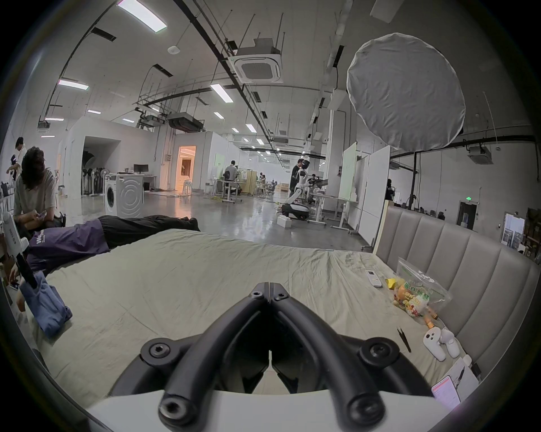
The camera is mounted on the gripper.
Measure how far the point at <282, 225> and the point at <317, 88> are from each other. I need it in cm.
556.6 centimetres
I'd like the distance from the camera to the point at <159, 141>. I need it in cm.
573.7 centimetres
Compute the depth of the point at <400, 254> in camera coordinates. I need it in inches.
26.1 inches
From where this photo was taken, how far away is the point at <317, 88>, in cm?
472.3 centimetres
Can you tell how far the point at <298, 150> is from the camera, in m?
7.258 metres
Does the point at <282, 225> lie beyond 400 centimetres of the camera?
No
